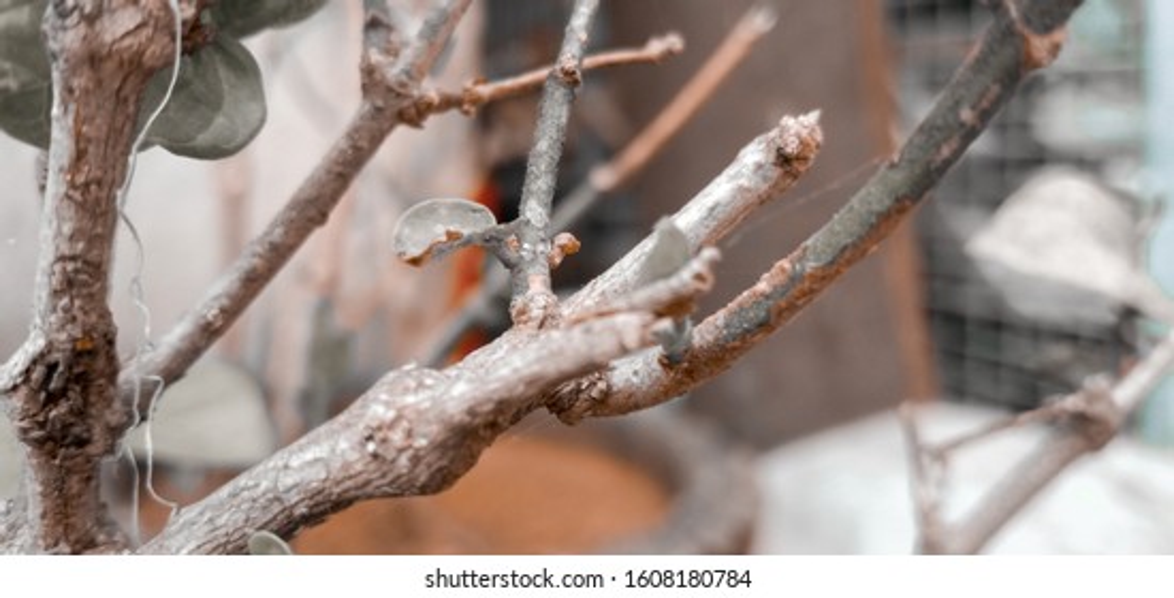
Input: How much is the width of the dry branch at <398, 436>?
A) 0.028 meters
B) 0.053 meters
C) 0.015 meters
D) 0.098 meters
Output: C) 0.015 meters
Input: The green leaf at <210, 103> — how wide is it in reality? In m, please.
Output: 0.019 meters
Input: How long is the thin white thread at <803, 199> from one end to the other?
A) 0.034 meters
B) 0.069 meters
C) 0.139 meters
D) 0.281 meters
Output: A) 0.034 meters
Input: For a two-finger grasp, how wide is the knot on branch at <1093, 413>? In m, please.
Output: 0.010 meters
